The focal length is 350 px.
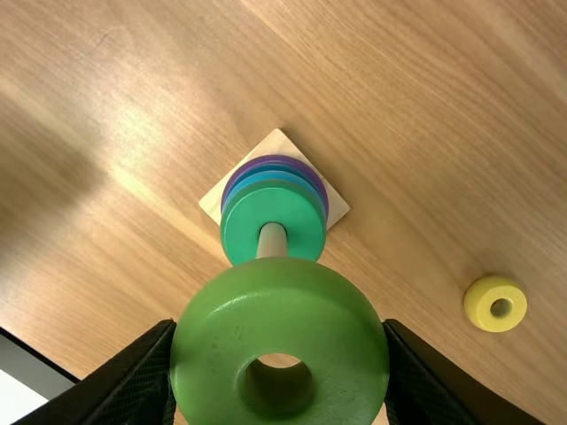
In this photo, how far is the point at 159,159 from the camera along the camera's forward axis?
27.2 cm

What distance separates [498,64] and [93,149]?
0.321 metres

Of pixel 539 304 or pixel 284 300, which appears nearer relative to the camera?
pixel 284 300

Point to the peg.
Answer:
(271, 240)

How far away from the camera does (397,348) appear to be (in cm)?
7.9

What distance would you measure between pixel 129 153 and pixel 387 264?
0.231m

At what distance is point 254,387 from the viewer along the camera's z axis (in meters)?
0.086

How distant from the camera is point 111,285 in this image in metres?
0.295

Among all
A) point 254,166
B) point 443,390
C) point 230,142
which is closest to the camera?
point 443,390

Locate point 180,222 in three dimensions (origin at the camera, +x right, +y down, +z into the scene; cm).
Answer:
(-8.0, 0.7, 28.4)

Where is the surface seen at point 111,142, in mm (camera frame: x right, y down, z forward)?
(-131, -57, 269)

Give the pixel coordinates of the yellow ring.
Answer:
(497,304)

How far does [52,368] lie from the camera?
1.135 ft

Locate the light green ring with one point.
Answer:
[275,309]

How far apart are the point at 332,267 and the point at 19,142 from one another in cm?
27.1

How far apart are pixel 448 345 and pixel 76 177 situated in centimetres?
35.5

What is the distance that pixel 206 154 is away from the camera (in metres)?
0.272

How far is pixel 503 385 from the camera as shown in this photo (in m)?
0.325

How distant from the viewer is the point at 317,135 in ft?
0.887

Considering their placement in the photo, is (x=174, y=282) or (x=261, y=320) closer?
(x=261, y=320)
